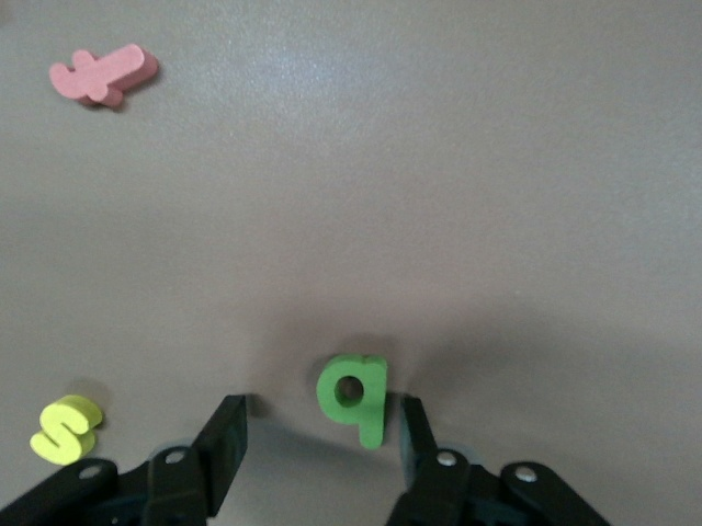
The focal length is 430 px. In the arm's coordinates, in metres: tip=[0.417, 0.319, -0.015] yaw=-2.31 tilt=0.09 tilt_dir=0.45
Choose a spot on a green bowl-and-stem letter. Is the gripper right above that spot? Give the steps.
Green bowl-and-stem letter: pixel (354, 397)
Where the gripper would land: (325, 419)
Gap right in the image: about 0.012 m
Gap up in the image: about 0.011 m
Image right, in the arm's axes = (cos(yaw), sin(yaw)) = (cos(-2.31), sin(-2.31)) = (-0.674, -0.739)
Image up, in the arm's axes = (-sin(yaw), cos(yaw)) = (0.739, -0.674)
Move = gap right * image right + gap up * image up = 0.012 * (-0.674, -0.739) + 0.011 * (0.739, -0.674) = (0.000, -0.016) m
Target = tip + move = (0.417, 0.319) + (0.000, -0.016) = (0.417, 0.303) m
Distance to move = sqrt(0.000^2 + (-0.016)^2) = 0.016 m
Lined up (within 0.02 m)? 0.016 < 0.02, so yes
